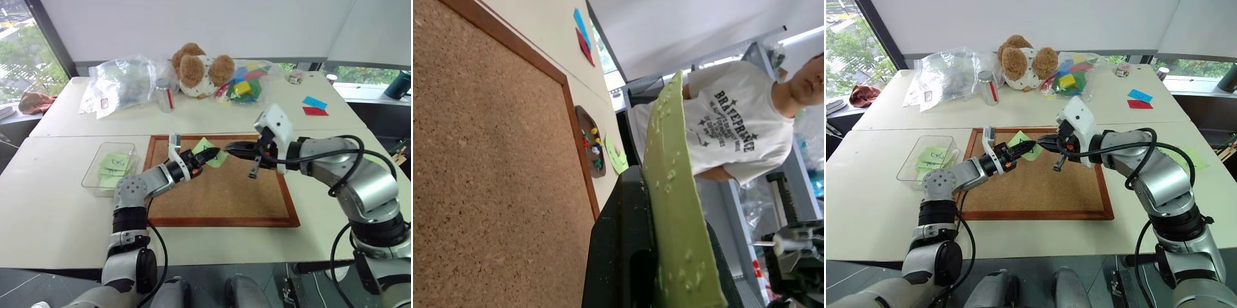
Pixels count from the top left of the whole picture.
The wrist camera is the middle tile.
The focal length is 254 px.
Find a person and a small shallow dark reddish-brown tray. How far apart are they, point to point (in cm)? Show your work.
Person: at (734, 128), depth ~ 90.4 cm
Small shallow dark reddish-brown tray: at (588, 136), depth ~ 35.3 cm
Difference across the image ~ 46.2 cm
Depth difference = 90.4 - 35.3 = 55.1 cm
Straight-line distance = sqrt(difference across the image**2 + depth difference**2) = sqrt(46.2**2 + 55.1**2) = 71.9 cm
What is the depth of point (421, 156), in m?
0.108
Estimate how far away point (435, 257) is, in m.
0.103
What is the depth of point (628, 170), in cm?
8.3
